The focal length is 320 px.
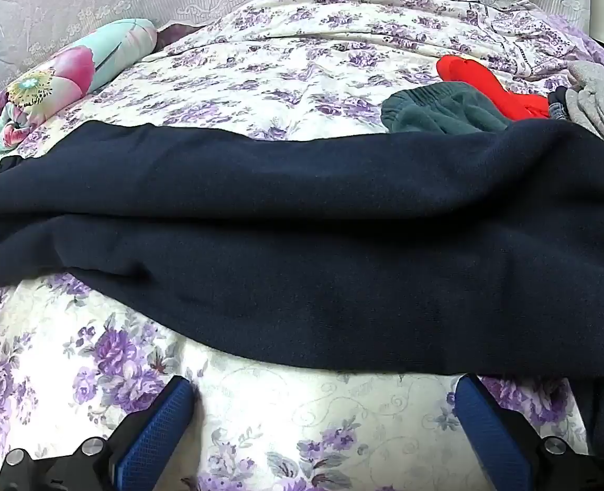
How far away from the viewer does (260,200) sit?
104 mm

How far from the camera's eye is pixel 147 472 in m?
0.06

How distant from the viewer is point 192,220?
0.12m

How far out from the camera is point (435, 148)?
4.00 inches

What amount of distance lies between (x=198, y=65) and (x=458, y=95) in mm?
452

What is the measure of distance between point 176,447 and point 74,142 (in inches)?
6.37

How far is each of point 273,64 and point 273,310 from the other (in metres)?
0.42

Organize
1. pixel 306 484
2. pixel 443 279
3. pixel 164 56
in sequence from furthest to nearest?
1. pixel 164 56
2. pixel 443 279
3. pixel 306 484

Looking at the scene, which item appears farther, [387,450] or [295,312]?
[295,312]

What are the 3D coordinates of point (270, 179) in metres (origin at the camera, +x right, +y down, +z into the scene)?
(-0.010, -0.021, 0.103)

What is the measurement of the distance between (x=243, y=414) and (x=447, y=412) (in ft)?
0.22

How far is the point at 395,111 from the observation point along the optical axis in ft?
0.68

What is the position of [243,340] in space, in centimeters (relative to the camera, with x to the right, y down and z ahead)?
(-2.1, 3.3, 10.7)

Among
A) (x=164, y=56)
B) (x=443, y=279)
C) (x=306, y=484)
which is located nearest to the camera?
(x=306, y=484)

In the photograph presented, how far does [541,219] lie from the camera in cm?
8.8

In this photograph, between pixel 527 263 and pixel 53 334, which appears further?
pixel 53 334

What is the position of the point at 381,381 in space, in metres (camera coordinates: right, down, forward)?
(0.026, 0.045, 0.098)

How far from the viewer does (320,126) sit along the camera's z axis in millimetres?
232

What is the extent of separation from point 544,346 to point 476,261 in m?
0.04

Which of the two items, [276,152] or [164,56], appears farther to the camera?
[164,56]

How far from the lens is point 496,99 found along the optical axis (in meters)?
0.22

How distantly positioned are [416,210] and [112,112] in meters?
0.43

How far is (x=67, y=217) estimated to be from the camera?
12.4 cm
